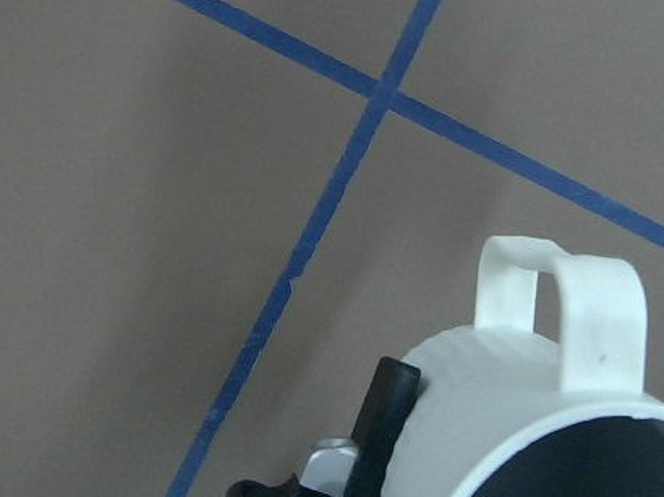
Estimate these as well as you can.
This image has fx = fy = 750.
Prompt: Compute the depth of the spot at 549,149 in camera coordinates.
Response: approx. 360 mm

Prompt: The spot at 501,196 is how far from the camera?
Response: approx. 365 mm

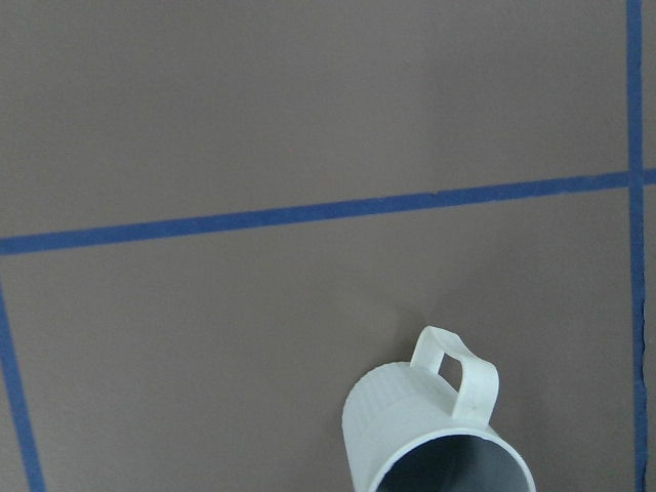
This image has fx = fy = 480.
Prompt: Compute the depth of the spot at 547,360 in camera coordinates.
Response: approx. 314 mm

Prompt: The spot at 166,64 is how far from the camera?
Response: approx. 271 mm

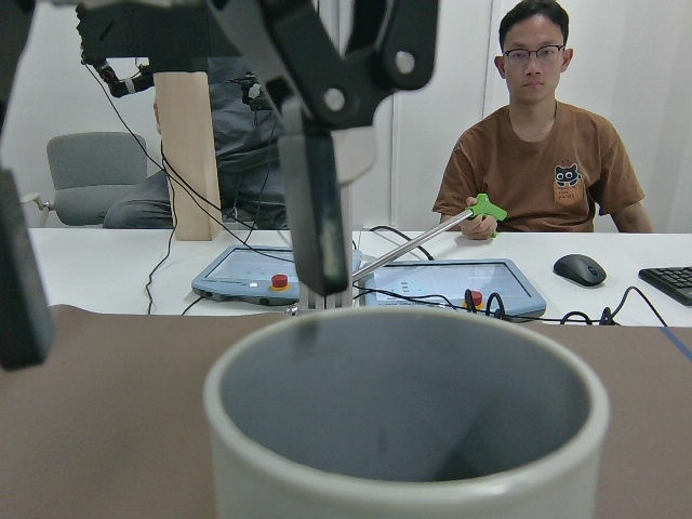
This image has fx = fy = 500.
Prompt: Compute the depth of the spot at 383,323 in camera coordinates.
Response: approx. 144 mm

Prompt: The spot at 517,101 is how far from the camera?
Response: approx. 1427 mm

